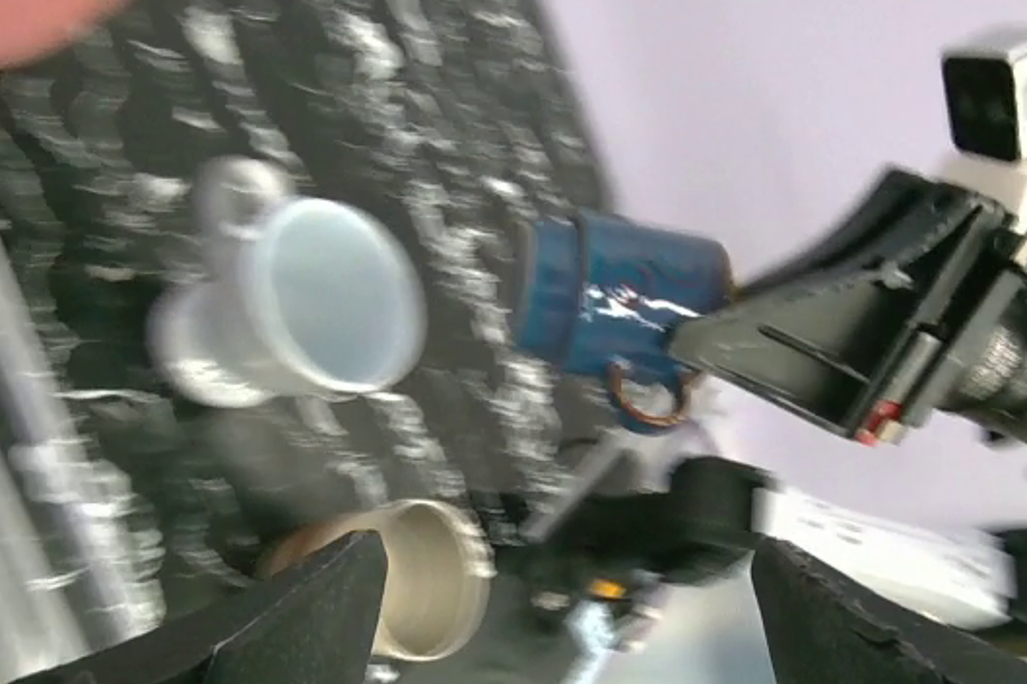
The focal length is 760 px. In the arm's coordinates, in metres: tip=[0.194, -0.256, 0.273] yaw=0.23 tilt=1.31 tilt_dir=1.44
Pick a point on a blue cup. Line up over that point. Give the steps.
Blue cup: at (610, 284)
Spot straight below the gripper: (47, 592)
Offset right in the picture ≈ 0.091 m
Offset up in the picture ≈ 0.110 m
Picture right, in the arm's axes = (cos(yaw), sin(yaw)) = (cos(0.23), sin(0.23)) = (0.974, 0.228)
Picture up, in the arm's axes = (-sin(yaw), cos(yaw)) = (-0.228, 0.974)
Move = offset right × picture right + offset up × picture up = 0.091 × (0.974, 0.228) + 0.110 × (-0.228, 0.974) = (0.064, 0.128) m
Goal = tip + move = (0.194, -0.256) + (0.064, 0.128) = (0.258, -0.128) m
Length of the move = √(0.064² + 0.128²) = 0.143 m
Lined up already (within 0.02 m)? 0.143 ≥ 0.02, so no
